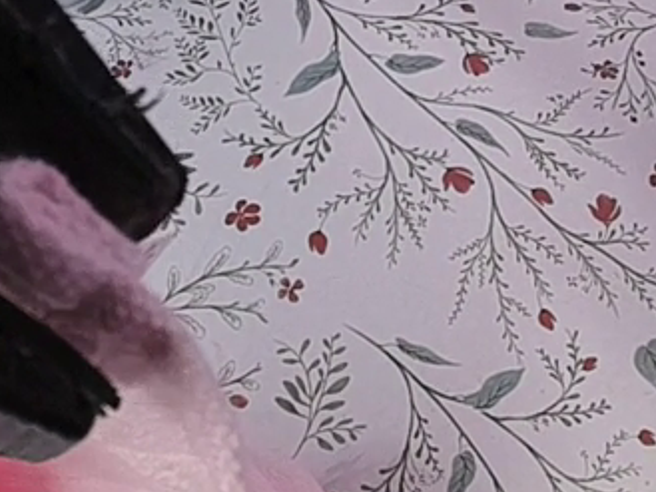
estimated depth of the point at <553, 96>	34cm
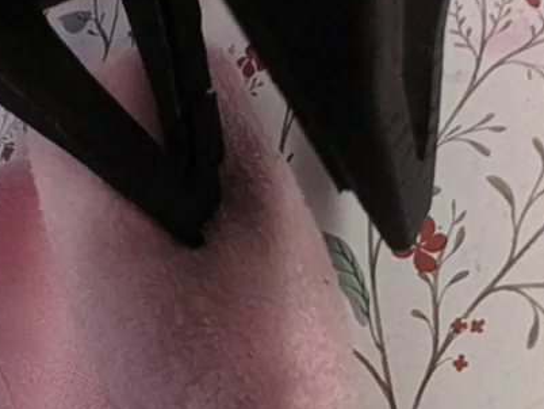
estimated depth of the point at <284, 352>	8cm
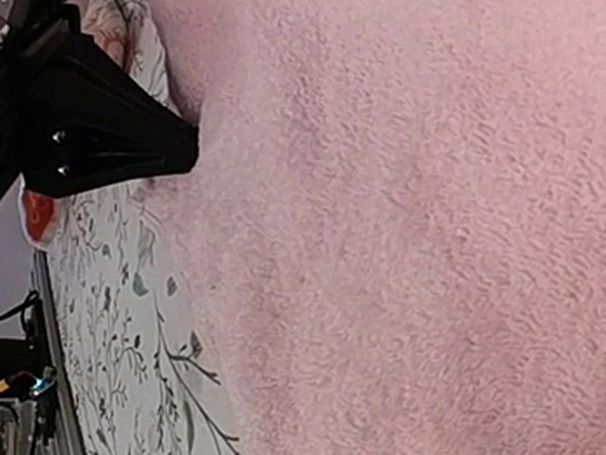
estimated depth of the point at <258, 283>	20cm
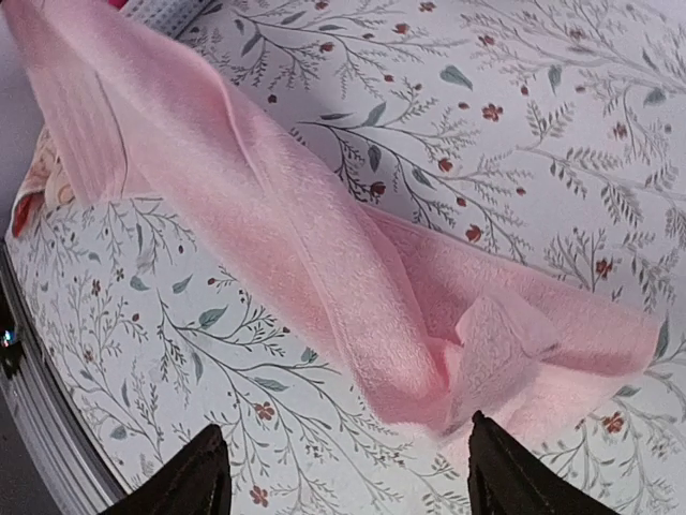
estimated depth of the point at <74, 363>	33cm
